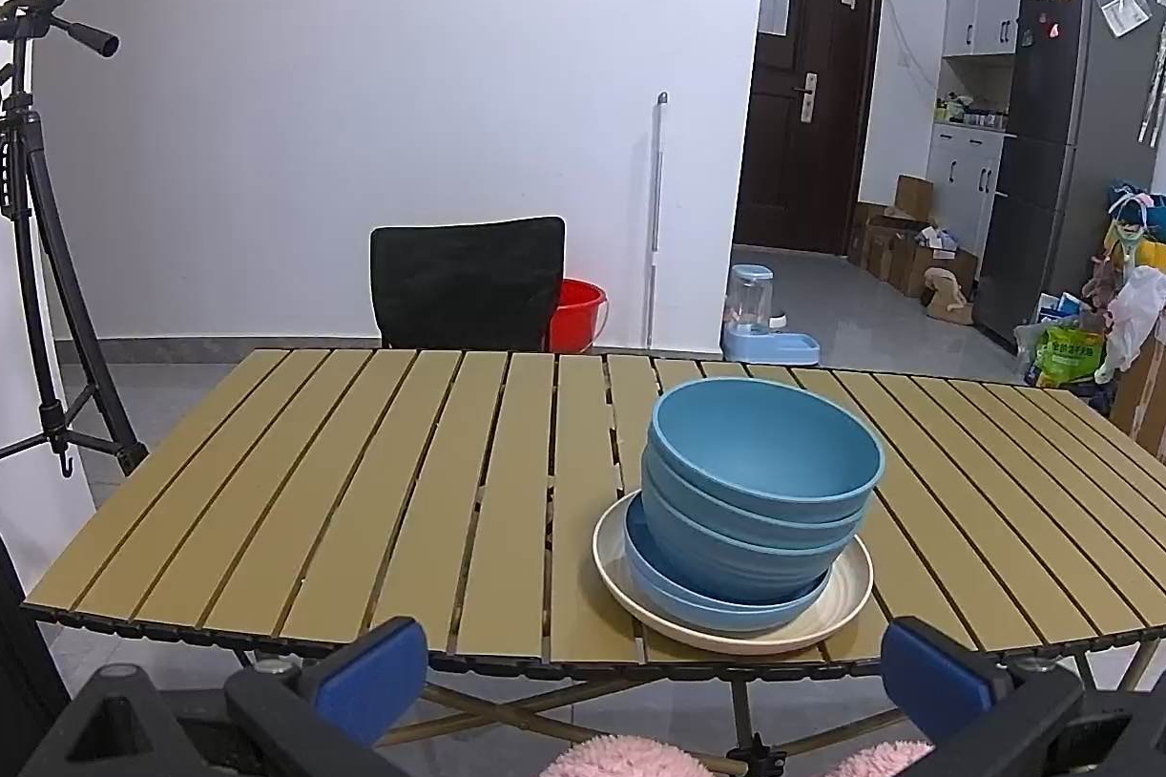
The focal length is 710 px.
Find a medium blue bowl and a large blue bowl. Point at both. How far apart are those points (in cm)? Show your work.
Medium blue bowl: pixel (736, 571), depth ~ 41.8 cm
Large blue bowl: pixel (762, 446), depth ~ 50.2 cm
Offset across the image ~ 8.0 cm
Depth offset = 50.2 - 41.8 = 8.4 cm
Straight-line distance = sqrt(offset across the image**2 + depth offset**2) = sqrt(8.0**2 + 8.4**2) = 11.6 cm
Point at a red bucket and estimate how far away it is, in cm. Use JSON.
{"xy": [576, 321], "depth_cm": 179.4}
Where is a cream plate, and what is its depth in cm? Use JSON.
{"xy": [847, 588], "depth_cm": 47.7}
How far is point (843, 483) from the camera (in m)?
0.47
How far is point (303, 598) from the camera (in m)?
0.44
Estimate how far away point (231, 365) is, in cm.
201.5
